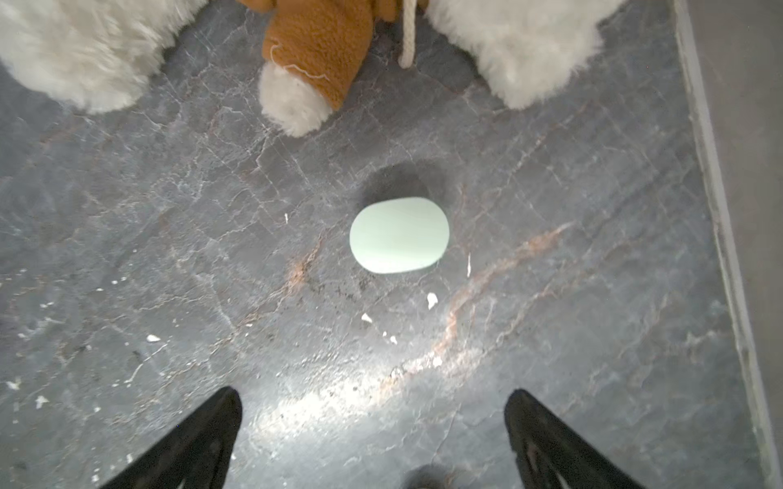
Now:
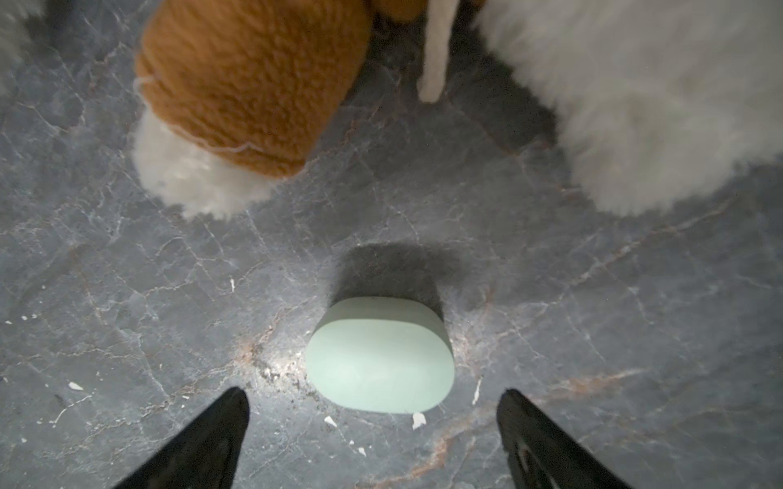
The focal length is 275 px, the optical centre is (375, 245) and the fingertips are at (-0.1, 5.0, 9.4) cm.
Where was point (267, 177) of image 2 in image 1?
[329, 100]
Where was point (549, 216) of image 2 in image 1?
[489, 130]
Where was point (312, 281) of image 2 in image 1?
[344, 203]
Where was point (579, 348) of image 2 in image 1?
[528, 215]
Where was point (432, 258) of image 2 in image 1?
[423, 171]
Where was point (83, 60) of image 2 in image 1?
[183, 77]
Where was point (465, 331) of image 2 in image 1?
[453, 219]
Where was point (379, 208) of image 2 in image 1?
[384, 142]
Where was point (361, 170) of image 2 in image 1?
[370, 120]
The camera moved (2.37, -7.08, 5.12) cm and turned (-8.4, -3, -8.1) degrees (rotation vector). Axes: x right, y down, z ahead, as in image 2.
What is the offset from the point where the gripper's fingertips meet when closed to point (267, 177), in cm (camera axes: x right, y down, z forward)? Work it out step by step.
Same point in image 1: (329, 100)
Lens distortion: small, but non-square pixels can throw off triangulation
Estimated depth ≈ 7.5 cm
Right of the camera ≈ -3.0 cm
Down from the camera ≈ -1.7 cm
From the fingertips = (right, down, depth) − fingertips = (-3.0, -1.7, 7.5) − (-0.1, 5.0, 9.4) = (-2.9, -6.7, -1.9) cm
Is that point where the fingertips would close? no
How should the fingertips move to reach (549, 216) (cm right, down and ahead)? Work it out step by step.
Same point in image 1: (489, 130)
Lens distortion: small, but non-square pixels can throw off triangulation
Estimated depth ≈ 10.7 cm
Right of the camera = (x − centre x) × depth ÷ focal length = (549 − 375) × 10.7 ÷ 275 = 6.8 cm
Down from the camera = (y − centre y) × depth ÷ focal length = (216 − 245) × 10.7 ÷ 275 = -1.1 cm
From the fingertips = (right, down, depth) − fingertips = (6.8, -1.1, 10.7) − (-0.1, 5.0, 9.4) = (6.9, -6.1, 1.3) cm
Is that point where the fingertips would close? no
